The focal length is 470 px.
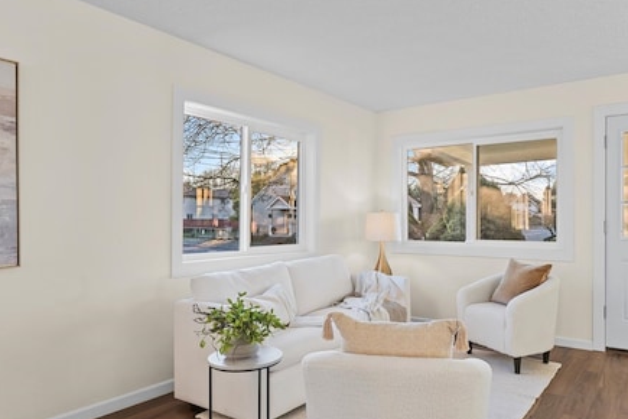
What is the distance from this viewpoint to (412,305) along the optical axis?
519cm

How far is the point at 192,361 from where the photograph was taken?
2.89 metres

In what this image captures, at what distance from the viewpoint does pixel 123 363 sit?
3076 mm

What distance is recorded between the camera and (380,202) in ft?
18.1

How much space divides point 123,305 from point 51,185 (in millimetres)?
850

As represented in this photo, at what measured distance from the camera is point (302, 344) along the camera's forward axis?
2859mm

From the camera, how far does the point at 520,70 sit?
12.7ft

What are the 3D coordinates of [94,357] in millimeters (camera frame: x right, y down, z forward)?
(-1307, 892, 2931)

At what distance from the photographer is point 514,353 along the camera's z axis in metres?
3.39

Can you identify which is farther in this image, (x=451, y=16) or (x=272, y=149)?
(x=272, y=149)

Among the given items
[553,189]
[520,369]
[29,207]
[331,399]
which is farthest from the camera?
[553,189]

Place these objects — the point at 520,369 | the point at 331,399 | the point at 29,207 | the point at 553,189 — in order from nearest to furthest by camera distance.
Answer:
the point at 331,399 < the point at 29,207 < the point at 520,369 < the point at 553,189

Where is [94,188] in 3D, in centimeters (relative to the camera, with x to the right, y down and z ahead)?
(-132, -12, 297)

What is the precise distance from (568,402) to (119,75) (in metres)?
3.57

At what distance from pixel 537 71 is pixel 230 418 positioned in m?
3.58

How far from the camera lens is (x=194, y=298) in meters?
3.08

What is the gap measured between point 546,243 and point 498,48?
2.03 m

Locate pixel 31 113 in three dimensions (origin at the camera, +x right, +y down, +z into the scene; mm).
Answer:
(-1521, -518, 2699)

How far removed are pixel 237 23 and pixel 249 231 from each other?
5.72 feet

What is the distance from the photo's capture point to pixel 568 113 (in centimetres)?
419

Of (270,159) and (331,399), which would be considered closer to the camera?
(331,399)

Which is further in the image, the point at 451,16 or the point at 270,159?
the point at 270,159

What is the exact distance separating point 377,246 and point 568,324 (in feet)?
7.22
